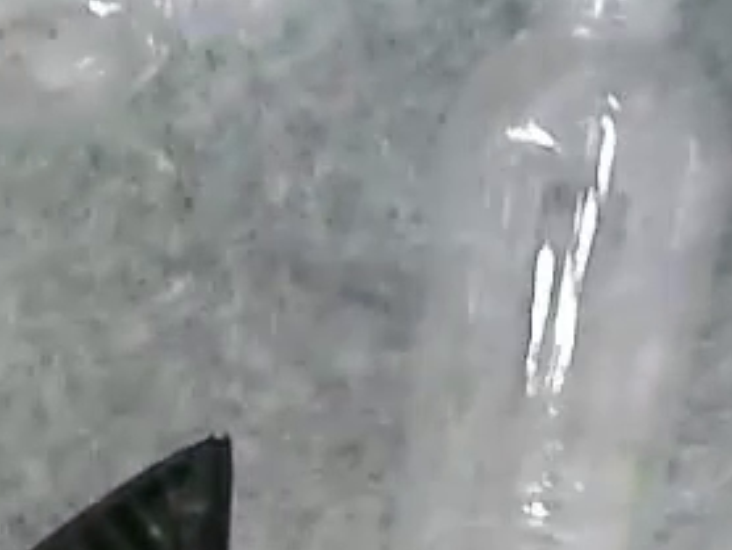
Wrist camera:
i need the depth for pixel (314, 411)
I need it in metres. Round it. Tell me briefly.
Its depth is about 0.22 meters.

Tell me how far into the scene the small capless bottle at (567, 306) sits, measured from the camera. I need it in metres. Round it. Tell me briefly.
0.21 meters or so.

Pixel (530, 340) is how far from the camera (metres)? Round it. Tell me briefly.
About 0.21 meters.

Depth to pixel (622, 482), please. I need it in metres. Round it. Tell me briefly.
Roughly 0.22 meters.

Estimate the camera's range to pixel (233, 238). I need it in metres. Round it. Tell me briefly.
Depth: 0.20 meters.

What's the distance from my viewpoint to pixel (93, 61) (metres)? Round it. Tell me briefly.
Around 0.19 meters.

